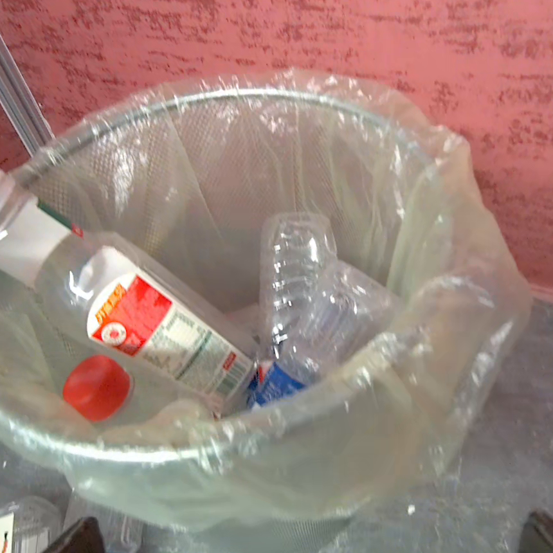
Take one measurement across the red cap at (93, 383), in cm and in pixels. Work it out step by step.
Actual size ≈ 3.0 cm
Opposite edges: (75, 368), (120, 407)
Apparent size = √((120 − 75)² + (407 − 368)²) = 60 px
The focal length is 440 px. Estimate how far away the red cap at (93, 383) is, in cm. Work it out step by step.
Depth = focal length × actual size / apparent size = 440 × 3.0 / 60 = 22.0 cm
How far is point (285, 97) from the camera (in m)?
0.31
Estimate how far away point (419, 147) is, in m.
0.25
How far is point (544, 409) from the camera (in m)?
0.45
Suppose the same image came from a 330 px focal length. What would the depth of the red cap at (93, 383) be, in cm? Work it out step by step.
Depth = focal length × actual size / apparent size = 330 × 3.0 / 60 = 16.5 cm
